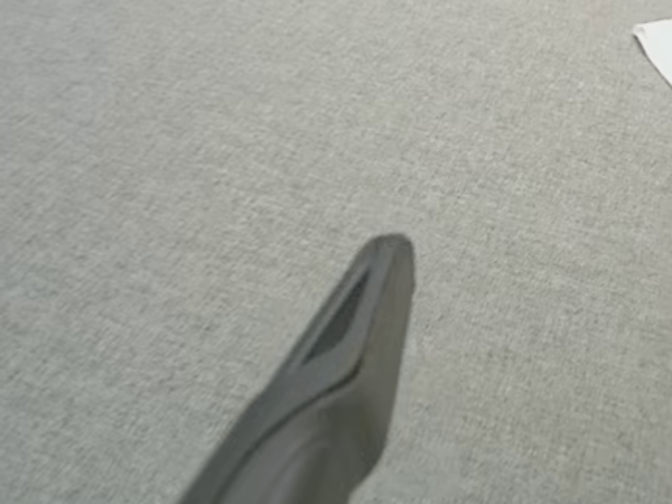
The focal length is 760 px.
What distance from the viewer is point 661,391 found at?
0.635 ft

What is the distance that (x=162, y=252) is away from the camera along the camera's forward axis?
23.2 centimetres

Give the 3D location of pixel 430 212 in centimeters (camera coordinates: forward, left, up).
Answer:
(24.0, -2.9, 1.2)

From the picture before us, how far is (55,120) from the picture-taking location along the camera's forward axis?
0.274m

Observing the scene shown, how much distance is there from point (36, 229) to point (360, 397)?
178mm

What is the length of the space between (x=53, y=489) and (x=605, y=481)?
0.124 metres

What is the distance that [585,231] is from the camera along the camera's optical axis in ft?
0.768

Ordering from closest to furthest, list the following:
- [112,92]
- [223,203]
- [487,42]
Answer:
[223,203]
[112,92]
[487,42]

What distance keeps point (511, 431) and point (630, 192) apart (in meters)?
0.104

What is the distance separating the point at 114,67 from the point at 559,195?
0.544 feet

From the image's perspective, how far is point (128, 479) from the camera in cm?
19.1

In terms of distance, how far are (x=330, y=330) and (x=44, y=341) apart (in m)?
0.142

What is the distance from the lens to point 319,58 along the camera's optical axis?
0.997ft

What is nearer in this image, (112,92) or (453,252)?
(453,252)

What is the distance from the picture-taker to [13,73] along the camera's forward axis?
11.63 inches

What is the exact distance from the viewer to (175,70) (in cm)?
29.7

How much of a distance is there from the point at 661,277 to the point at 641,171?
0.170 ft

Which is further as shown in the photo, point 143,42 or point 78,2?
point 78,2

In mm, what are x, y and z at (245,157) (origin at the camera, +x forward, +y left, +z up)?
(259, 28, 30)

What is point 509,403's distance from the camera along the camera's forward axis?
19.5 centimetres

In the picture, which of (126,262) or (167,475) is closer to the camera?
(167,475)

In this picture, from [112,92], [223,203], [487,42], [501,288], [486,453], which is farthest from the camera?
[487,42]

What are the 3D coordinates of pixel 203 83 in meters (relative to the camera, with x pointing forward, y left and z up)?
(0.291, 0.046, 0.061)
